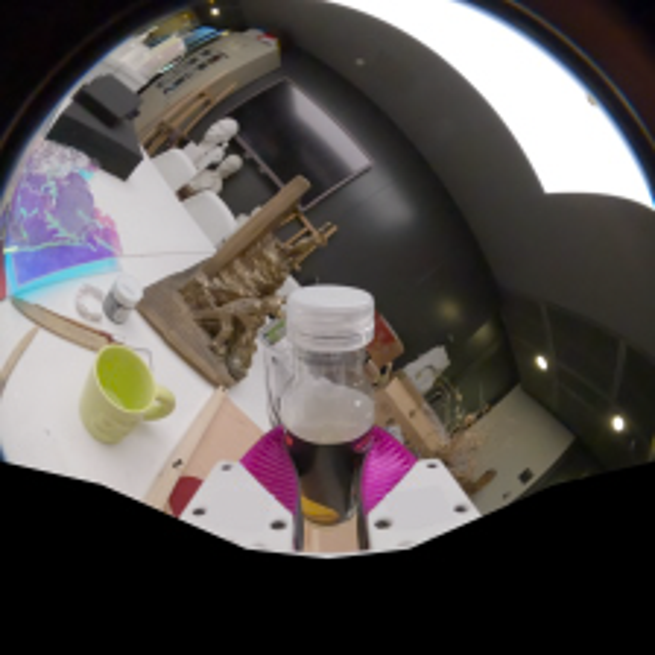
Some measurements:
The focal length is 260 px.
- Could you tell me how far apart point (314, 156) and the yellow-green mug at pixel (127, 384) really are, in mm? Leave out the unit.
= 2470
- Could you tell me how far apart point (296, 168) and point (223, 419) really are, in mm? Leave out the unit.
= 2326
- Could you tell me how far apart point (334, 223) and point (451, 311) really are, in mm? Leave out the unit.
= 1638
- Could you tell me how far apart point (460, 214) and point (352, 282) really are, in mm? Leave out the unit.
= 1499
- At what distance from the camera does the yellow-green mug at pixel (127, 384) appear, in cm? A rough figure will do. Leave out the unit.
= 22
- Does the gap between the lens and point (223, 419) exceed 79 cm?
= no
